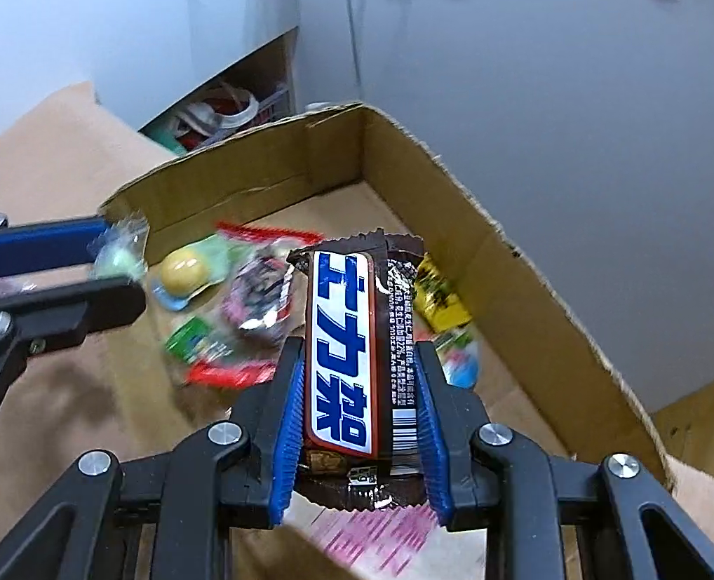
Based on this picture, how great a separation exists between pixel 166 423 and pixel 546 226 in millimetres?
607

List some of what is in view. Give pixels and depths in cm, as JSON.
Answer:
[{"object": "box", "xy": [492, 235], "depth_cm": 18.9}, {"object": "chocolate bar", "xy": [355, 354], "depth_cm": 10.6}]

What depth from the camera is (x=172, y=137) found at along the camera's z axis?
2.141 feet

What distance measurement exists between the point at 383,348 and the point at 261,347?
9.8 cm

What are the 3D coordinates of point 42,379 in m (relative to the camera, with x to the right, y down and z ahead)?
(-0.186, 0.059, 0.205)

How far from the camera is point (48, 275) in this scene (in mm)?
242

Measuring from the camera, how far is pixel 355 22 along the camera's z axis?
0.55m

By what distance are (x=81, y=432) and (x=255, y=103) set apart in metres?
0.63

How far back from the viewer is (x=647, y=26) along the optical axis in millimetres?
316

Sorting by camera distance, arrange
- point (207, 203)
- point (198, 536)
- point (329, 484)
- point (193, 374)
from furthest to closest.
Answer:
point (207, 203), point (193, 374), point (329, 484), point (198, 536)

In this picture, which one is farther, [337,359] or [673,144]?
[673,144]

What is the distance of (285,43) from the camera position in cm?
65.1

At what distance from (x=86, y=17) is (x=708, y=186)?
753 millimetres

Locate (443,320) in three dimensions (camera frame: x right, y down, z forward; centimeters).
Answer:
(4.5, 1.6, 22.0)

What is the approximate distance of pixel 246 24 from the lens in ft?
1.75

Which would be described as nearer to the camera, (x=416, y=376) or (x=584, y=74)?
(x=416, y=376)

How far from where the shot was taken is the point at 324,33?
60.2 cm

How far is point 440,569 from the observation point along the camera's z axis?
0.448ft
